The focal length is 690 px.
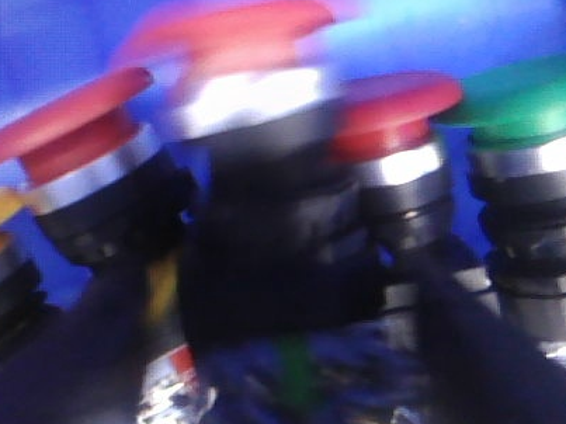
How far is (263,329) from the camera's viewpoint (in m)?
0.099

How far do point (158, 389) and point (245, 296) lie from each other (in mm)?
23

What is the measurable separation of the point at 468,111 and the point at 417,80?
0.49 inches

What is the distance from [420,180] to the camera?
0.122 m

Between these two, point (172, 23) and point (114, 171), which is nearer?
point (172, 23)

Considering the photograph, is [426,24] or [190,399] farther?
[426,24]

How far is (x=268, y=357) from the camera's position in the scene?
3.92 inches

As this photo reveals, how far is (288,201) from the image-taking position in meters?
0.098

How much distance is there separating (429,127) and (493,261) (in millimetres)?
29

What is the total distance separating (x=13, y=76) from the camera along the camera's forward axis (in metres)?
0.144

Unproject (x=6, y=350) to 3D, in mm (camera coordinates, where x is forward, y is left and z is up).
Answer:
(124, 48, -24)

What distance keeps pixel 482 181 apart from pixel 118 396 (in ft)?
0.250

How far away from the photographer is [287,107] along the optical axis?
9.4 cm

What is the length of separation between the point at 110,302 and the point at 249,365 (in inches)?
0.84

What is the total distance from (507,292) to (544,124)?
0.104ft

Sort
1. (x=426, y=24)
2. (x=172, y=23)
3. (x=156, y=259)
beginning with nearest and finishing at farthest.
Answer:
(x=172, y=23) → (x=156, y=259) → (x=426, y=24)

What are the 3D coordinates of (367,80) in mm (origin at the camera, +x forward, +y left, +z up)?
(128, -16, 24)

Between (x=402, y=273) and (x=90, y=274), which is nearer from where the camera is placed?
(x=402, y=273)

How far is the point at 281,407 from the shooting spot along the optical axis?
0.100m

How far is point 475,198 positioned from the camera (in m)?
0.138

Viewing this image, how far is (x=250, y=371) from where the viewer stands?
0.100 metres

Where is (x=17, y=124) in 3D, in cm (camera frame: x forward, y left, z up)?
(11.1, 4.3, 1.4)

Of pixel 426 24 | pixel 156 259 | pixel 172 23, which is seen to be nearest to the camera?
pixel 172 23
